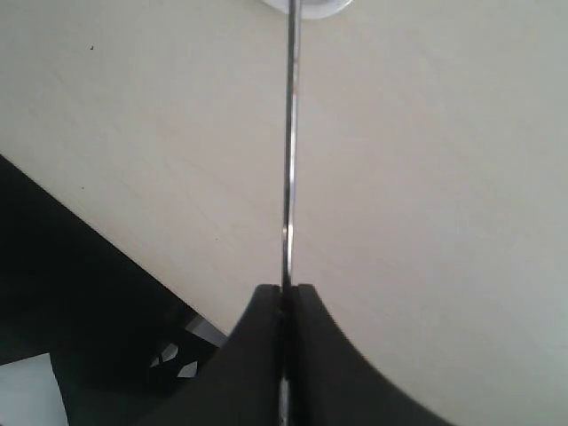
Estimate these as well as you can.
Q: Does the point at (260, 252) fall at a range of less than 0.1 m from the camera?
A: No
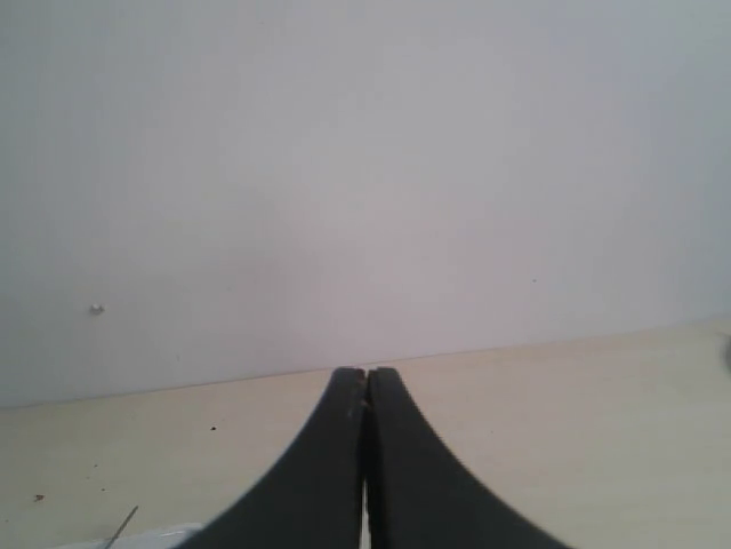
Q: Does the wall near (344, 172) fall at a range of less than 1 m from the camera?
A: Yes
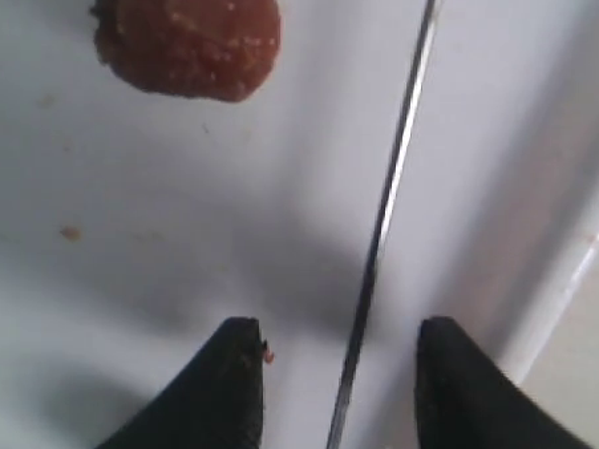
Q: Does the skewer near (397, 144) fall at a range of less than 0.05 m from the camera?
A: No
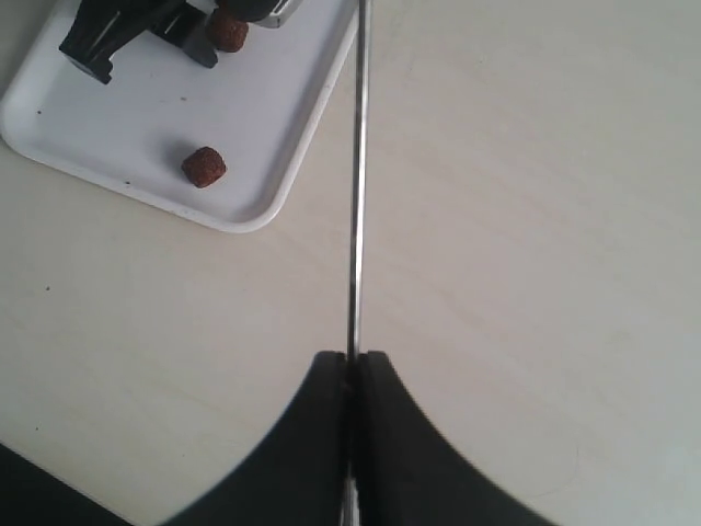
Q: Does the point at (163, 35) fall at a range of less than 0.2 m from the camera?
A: No
